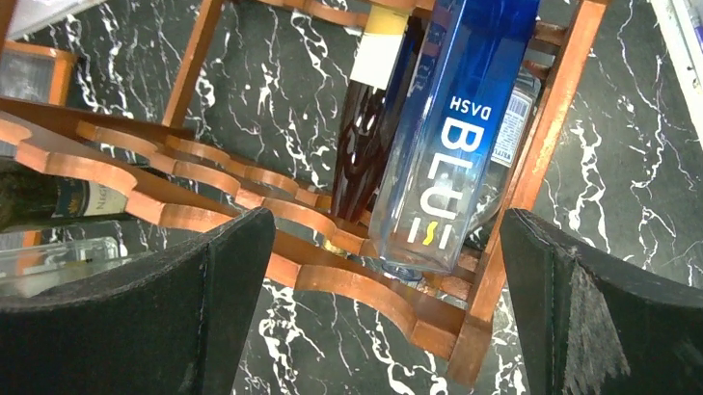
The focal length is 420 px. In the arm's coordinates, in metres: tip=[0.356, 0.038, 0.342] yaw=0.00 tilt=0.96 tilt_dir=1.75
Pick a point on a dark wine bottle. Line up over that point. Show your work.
Dark wine bottle: pixel (46, 201)
Spot straight below the gripper: (448, 206)
Offset right in the picture ≈ -0.393 m
Offset up in the picture ≈ 0.004 m
Picture right, in the arm's axes = (cos(yaw), sin(yaw)) = (cos(0.00), sin(0.00)) = (1.000, 0.000)
Picture up, in the arm's axes = (-sin(yaw), cos(yaw)) = (0.000, 1.000)
Move = offset right * picture right + offset up * picture up = -0.393 * (1.000, 0.000) + 0.004 * (0.000, 1.000) = (-0.393, 0.004) m
New position = tip + move = (0.356, 0.038) + (-0.393, 0.004) = (-0.037, 0.042) m
Distance to move = sqrt((-0.393)^2 + 0.004^2) = 0.393 m
Lined up to begin with (within 0.02 m)? 0.393 >= 0.02, so no
